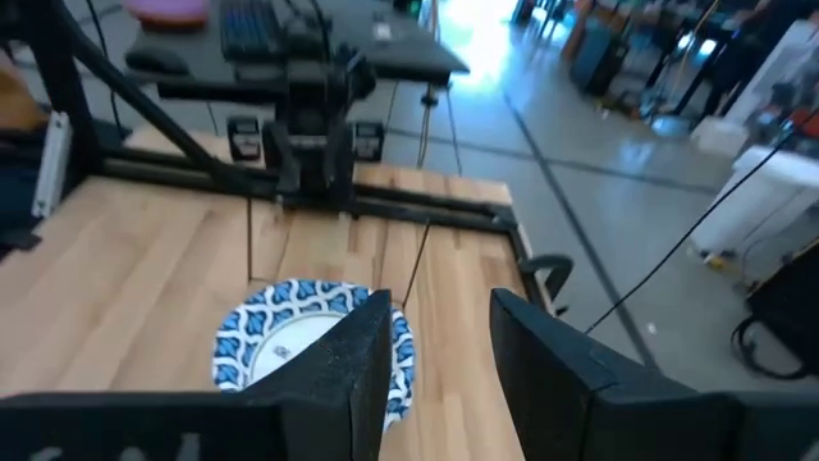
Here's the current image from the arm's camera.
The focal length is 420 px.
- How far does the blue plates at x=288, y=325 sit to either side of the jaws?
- Left: 0.138m
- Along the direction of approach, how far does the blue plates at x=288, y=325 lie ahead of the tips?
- About 0.286m
